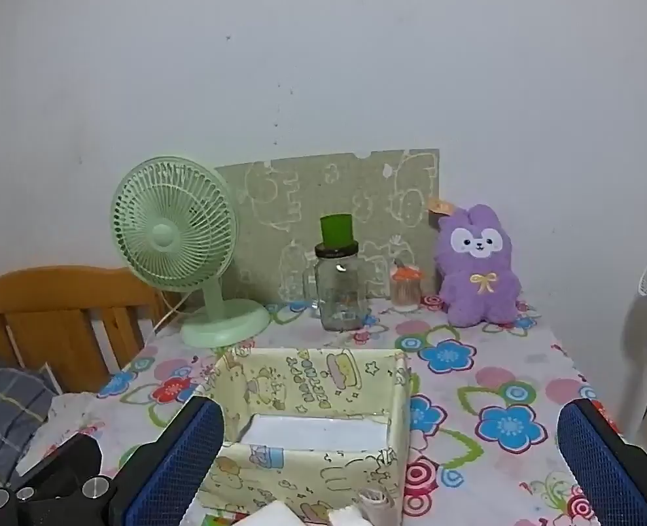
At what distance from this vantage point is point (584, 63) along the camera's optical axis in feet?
1.92

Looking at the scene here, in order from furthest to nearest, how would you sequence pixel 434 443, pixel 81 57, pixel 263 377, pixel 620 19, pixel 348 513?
pixel 81 57 > pixel 620 19 > pixel 263 377 > pixel 434 443 > pixel 348 513

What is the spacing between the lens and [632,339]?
727 mm

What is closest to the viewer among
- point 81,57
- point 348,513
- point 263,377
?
point 348,513

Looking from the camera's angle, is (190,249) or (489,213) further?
(489,213)

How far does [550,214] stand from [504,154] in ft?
0.50

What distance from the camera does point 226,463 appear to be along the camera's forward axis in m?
0.29

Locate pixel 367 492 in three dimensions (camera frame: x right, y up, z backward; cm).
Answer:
(2.4, -15.2, -23.5)

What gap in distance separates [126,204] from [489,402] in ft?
1.90

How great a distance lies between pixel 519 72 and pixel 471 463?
658 millimetres

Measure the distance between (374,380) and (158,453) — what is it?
0.35 m

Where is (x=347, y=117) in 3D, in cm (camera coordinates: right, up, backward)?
(3.8, 26.5, -70.1)

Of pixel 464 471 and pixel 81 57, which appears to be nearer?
pixel 464 471

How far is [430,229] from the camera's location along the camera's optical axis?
2.423ft

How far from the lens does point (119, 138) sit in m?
0.77

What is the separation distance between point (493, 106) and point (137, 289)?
813 mm

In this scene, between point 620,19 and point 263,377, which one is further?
point 620,19

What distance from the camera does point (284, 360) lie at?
0.42 meters

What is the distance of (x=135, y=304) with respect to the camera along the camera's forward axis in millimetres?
840

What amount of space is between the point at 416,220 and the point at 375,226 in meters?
0.08

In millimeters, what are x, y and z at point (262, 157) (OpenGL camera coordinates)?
(-119, 200, -746)

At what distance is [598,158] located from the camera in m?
0.64

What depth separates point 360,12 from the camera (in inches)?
25.00
